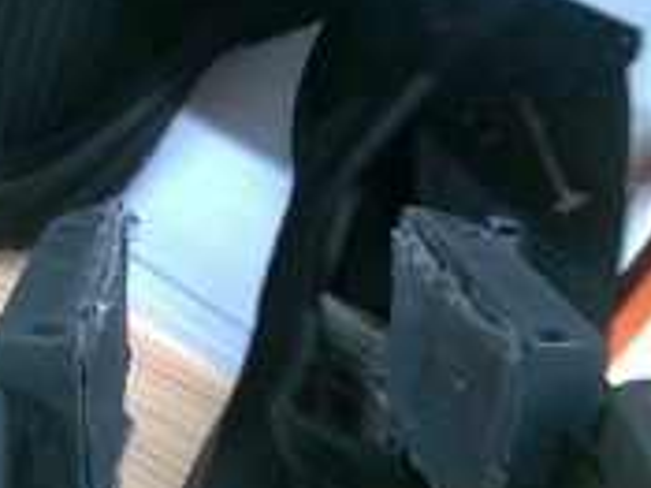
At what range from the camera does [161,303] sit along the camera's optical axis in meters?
0.235

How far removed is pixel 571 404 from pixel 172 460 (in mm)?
158

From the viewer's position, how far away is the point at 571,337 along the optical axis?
8.2 centimetres

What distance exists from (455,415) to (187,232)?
6.56 inches

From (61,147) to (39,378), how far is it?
150mm

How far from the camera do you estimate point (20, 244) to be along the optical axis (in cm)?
22.5

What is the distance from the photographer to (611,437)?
76mm

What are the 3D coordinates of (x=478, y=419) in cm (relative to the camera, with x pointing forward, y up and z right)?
(8.8, -1.8, 1.5)

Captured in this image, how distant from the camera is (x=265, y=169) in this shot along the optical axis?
0.870 ft

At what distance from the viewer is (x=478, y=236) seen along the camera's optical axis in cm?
11.1

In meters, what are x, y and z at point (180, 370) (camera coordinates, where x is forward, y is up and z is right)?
(0.233, -0.037, -0.043)

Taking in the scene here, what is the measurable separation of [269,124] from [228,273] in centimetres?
6.0

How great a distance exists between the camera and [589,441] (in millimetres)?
80

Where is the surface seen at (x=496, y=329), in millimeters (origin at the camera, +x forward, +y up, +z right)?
(85, -9, 17)

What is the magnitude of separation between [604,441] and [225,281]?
0.569 feet

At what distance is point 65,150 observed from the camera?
8.41 inches

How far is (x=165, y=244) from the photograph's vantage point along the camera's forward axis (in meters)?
0.245
